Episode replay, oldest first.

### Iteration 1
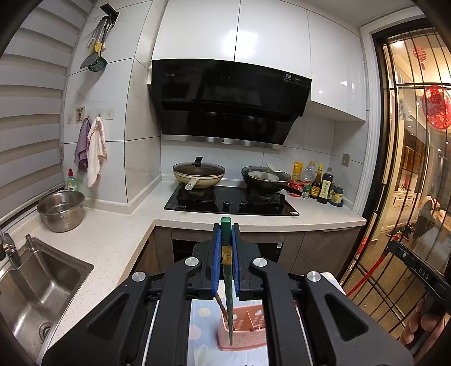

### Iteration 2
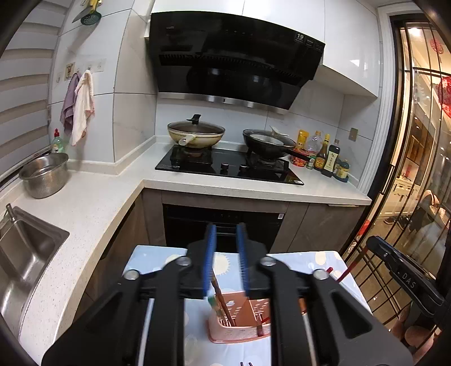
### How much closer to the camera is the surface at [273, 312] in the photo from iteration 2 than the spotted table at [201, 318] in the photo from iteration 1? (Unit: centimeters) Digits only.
31.6

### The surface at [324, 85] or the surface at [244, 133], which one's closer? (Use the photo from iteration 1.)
surface at [324, 85]

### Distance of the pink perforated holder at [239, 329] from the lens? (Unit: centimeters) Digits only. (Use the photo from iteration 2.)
17.9

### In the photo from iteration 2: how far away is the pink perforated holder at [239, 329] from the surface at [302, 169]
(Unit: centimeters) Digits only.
109.4

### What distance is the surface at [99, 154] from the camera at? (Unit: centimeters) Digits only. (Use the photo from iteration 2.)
61.3

